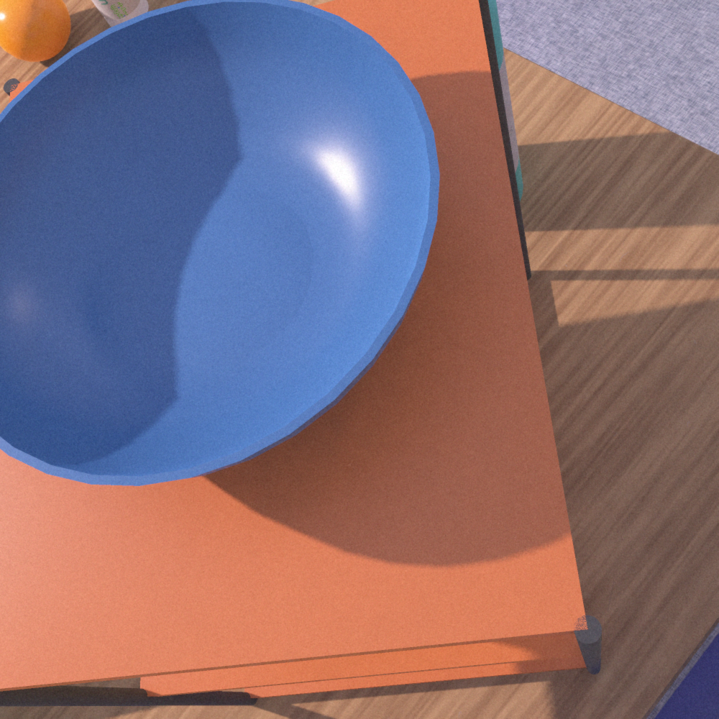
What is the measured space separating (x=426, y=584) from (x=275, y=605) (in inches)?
2.01

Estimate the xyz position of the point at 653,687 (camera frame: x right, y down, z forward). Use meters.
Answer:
(0.175, 0.195, 0.510)

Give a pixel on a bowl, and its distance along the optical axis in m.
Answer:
(203,237), 0.342 m

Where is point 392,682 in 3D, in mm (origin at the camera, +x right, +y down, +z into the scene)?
(21, 202, 536)

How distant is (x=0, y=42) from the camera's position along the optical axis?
0.80 m

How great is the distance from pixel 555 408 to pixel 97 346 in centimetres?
34.9

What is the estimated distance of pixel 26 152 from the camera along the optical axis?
339 mm

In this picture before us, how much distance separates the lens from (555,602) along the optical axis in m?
0.26

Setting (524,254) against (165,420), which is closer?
(165,420)

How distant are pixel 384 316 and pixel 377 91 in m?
0.09

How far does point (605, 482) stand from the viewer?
0.56 m

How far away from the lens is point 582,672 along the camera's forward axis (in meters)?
0.52

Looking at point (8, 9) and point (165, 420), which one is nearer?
point (165, 420)

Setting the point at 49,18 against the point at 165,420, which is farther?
the point at 49,18

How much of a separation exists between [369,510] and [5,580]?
0.14 m

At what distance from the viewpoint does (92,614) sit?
11.80 inches

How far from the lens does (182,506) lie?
306mm

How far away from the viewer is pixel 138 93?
34.7 centimetres
